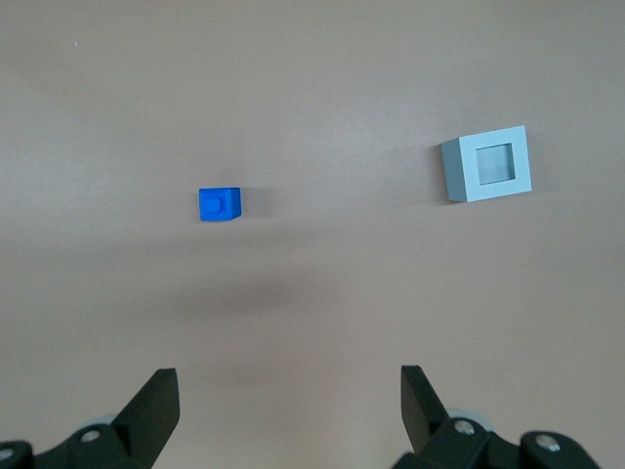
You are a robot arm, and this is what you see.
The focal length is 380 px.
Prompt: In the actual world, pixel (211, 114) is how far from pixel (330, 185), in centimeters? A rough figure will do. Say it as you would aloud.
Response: twenty-two centimetres

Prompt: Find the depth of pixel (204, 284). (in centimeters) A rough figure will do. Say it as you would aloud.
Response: sixty-two centimetres

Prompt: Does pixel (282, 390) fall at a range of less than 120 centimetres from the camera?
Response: yes

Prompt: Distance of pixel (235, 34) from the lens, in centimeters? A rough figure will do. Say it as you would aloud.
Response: fifty-seven centimetres

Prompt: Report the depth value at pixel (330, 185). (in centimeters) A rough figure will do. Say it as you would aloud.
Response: sixty centimetres

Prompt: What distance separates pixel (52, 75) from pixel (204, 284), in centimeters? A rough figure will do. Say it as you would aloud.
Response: forty centimetres

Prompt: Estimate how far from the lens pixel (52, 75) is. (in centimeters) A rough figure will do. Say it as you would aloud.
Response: fifty-eight centimetres

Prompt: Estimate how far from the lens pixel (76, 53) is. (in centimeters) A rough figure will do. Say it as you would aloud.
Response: fifty-seven centimetres

